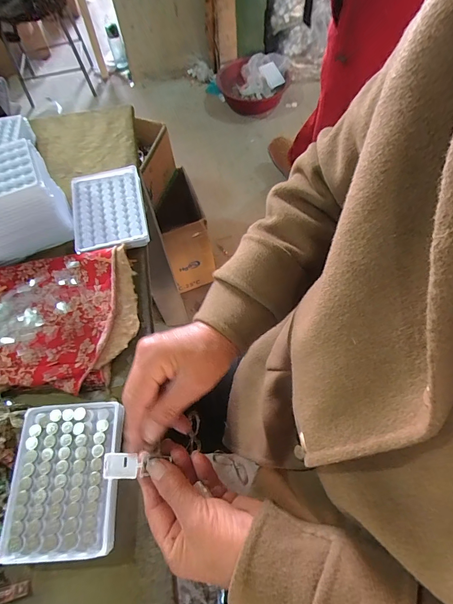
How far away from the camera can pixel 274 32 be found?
1701mm

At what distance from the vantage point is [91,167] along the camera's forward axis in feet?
1.72

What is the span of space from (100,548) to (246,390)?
0.26 metres

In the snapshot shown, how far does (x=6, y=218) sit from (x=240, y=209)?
3.694 ft

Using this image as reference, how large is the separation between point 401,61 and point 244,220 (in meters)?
1.25

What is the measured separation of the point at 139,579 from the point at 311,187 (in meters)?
0.39

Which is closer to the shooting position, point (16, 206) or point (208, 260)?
point (16, 206)

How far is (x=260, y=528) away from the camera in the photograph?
0.22 meters

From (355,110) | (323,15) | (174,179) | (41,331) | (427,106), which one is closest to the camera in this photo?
(427,106)

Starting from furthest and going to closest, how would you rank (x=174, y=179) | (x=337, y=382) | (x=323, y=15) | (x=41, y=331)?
(x=323, y=15), (x=174, y=179), (x=41, y=331), (x=337, y=382)

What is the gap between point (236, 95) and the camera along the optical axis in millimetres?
1785

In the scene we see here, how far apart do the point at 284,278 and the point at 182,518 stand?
214 millimetres

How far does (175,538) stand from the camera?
0.805 feet

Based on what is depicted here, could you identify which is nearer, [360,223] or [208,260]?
[360,223]

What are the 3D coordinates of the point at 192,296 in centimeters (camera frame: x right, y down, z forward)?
(-12.7, -1.7, 122.5)

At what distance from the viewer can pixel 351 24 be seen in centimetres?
67.3

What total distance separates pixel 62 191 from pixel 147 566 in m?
0.48

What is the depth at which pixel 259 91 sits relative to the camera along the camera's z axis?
169.3cm

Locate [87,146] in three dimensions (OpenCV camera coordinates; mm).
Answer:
(-225, -251, 545)

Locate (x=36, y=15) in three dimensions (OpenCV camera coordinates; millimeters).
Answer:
(-840, -1260, 1511)

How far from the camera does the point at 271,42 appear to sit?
5.724 ft

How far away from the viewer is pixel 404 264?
182 mm

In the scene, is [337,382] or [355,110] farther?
[355,110]
